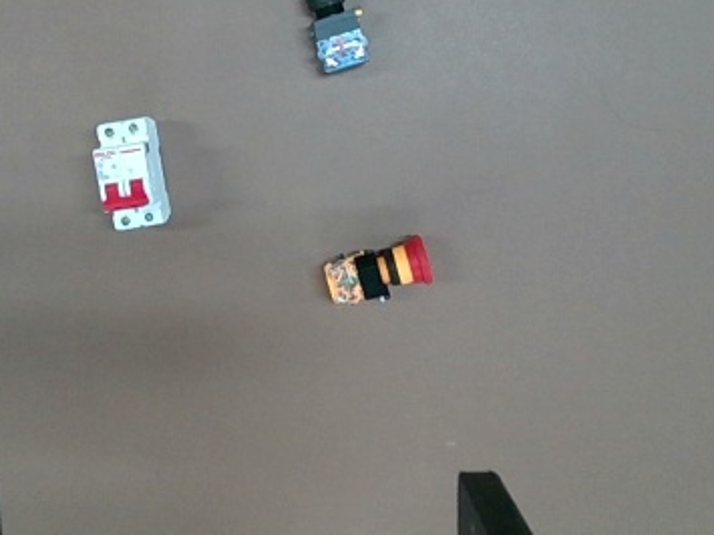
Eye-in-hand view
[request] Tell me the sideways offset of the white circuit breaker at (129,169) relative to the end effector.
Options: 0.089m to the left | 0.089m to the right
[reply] 0.089m to the left
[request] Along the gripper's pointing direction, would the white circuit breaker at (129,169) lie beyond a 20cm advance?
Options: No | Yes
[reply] Yes
